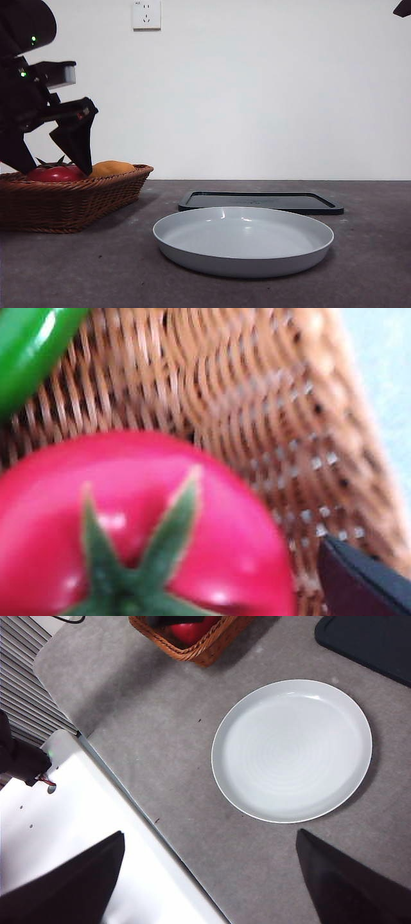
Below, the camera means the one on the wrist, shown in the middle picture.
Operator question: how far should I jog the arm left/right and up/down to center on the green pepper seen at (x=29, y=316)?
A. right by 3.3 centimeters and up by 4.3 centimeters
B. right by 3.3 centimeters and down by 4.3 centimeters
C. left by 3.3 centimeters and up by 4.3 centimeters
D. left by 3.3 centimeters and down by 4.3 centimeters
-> C
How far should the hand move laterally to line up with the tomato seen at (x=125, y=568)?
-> left by 0.3 centimeters
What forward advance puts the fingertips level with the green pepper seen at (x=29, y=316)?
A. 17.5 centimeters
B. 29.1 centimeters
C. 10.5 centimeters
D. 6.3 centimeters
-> D
